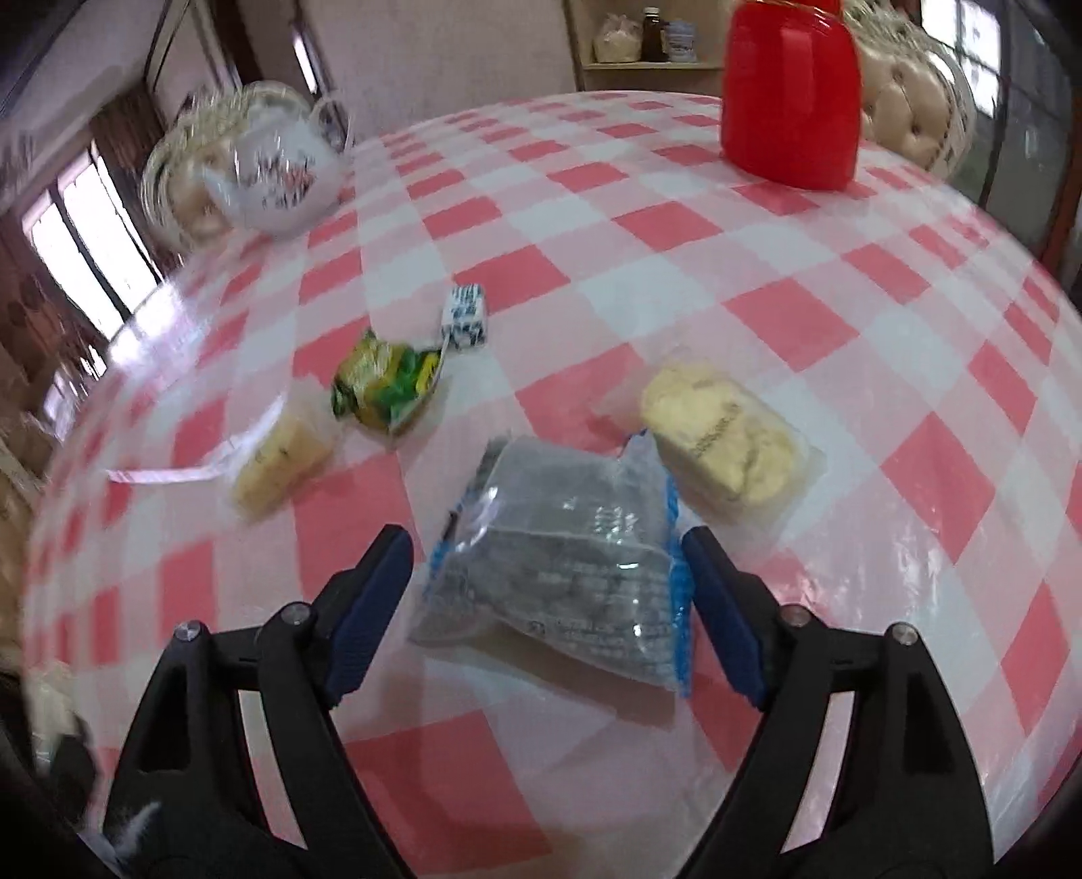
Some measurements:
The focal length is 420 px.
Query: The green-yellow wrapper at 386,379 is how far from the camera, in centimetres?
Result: Its depth is about 16.5 centimetres.
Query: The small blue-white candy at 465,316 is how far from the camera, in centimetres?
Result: Its depth is about 19.0 centimetres.
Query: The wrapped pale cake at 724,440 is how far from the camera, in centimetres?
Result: Its depth is about 13.0 centimetres.
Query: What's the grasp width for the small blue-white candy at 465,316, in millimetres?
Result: The small blue-white candy at 465,316: about 22 millimetres.
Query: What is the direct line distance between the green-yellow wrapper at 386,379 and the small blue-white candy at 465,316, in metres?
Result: ~0.050 metres
